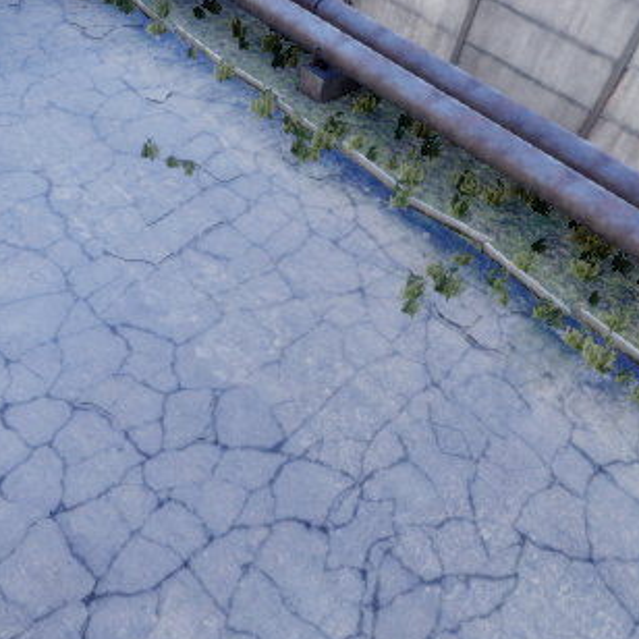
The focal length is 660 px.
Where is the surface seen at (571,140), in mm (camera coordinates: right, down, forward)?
(3809, -2772, 9964)

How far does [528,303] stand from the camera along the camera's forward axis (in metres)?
9.22

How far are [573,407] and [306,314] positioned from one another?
340 centimetres

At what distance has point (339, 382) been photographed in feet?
25.8

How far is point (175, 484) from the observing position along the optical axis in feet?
22.0

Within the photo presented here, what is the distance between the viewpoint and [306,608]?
6.26m

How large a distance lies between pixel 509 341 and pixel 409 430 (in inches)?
82.3

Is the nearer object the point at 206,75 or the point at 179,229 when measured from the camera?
the point at 179,229

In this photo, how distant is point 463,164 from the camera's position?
11257 mm

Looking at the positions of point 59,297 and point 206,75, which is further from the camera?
point 206,75

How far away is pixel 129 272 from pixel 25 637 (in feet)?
13.4

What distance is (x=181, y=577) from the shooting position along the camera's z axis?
20.3 ft

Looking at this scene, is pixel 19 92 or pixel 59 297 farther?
pixel 19 92

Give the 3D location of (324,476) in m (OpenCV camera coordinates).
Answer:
(0.03, 1.55, 7.09)

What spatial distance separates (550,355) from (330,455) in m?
3.37

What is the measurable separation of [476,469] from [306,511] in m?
1.96

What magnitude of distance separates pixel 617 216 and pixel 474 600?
529 centimetres

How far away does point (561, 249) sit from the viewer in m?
10.2

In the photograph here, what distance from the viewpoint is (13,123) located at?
381 inches

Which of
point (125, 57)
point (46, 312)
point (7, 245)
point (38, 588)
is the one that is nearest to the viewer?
point (38, 588)

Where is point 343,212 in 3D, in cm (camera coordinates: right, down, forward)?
(34, -165, 983)

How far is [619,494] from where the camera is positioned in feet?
25.2

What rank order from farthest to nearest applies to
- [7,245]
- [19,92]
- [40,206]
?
[19,92]
[40,206]
[7,245]
